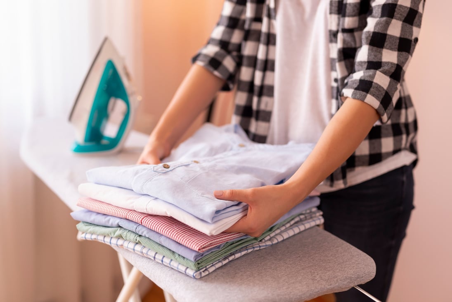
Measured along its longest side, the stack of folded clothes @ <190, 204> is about 0.435 meters.
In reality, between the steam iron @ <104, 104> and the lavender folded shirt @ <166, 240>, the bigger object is the lavender folded shirt.
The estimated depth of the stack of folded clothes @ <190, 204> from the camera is 1.062 meters.
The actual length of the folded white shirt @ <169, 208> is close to 0.417 meters.
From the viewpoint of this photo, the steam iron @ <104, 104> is 1.731 meters away.
